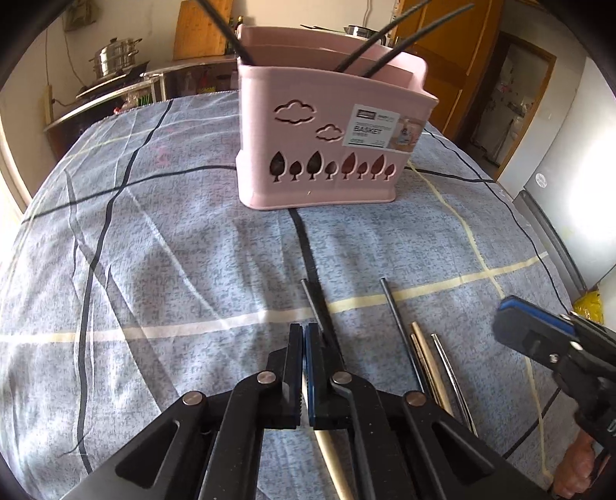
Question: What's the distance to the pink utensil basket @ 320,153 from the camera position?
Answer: About 6.4in.

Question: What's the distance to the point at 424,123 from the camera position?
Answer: About 6.1in.

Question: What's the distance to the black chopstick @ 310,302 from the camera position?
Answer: About 5.4in.

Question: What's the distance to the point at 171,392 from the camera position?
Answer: About 3.6in.

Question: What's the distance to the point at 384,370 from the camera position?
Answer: About 4.6in.

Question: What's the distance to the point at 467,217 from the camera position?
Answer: About 8.7in.

